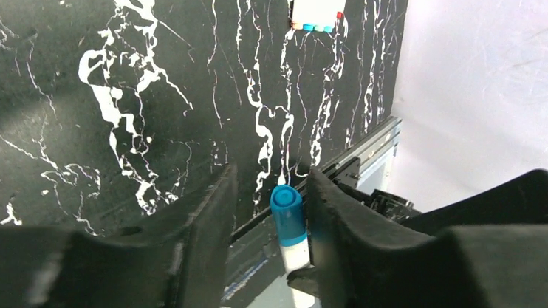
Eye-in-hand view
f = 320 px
Edge to edge, how wide is the blue cap at (286, 201)? Round it. Tell me briefly. For the blue cap at (286, 201), the width is 0.01 meters.
